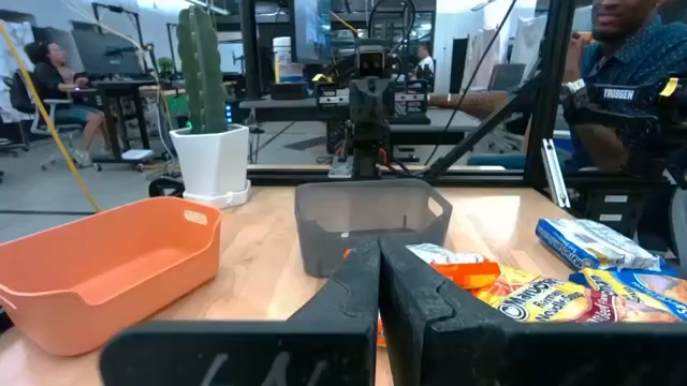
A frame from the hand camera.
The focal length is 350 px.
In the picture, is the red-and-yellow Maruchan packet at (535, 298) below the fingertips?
Yes
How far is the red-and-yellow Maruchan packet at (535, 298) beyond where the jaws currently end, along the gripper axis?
13.4 centimetres
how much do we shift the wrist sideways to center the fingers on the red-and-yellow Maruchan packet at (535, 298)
Right by 13.9 centimetres
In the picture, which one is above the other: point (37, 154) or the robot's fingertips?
Point (37, 154)
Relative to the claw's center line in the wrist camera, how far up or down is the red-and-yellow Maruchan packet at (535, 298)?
Down by 11.5 centimetres
